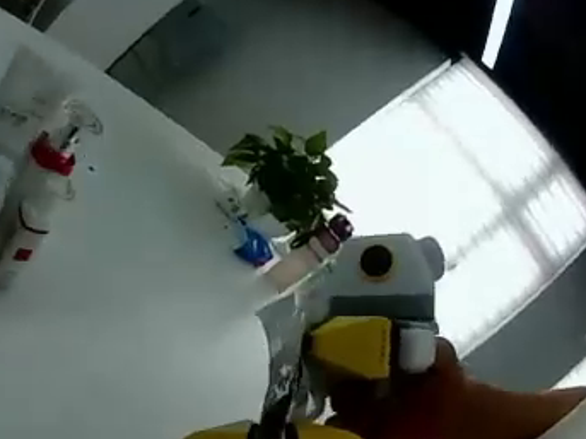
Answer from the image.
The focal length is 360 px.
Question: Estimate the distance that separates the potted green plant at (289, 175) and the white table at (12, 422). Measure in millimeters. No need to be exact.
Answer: 932 millimetres

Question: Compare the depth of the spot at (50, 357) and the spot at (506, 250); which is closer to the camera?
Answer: the spot at (50, 357)

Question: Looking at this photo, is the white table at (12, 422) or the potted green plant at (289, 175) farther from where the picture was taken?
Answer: the potted green plant

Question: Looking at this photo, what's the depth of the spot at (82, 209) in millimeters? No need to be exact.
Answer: 441 millimetres

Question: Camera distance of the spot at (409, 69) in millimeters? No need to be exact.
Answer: 2498 millimetres

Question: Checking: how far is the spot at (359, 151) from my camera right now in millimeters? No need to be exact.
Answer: 2485 millimetres

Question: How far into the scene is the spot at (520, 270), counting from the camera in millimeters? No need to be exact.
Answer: 2103 millimetres

